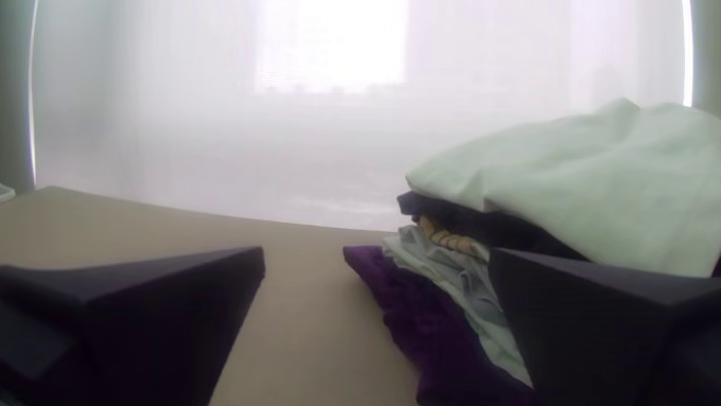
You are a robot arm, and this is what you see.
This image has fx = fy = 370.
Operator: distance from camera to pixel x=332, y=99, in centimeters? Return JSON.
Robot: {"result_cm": 66.1}
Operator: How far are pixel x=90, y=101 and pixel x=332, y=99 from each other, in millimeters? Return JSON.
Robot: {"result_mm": 702}
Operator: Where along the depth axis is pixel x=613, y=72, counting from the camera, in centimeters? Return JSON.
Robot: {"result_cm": 55.8}
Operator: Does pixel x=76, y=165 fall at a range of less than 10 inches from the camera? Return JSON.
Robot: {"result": false}
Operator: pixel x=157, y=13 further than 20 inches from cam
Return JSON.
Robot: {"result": true}
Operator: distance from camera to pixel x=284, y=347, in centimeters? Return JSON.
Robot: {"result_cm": 30.1}
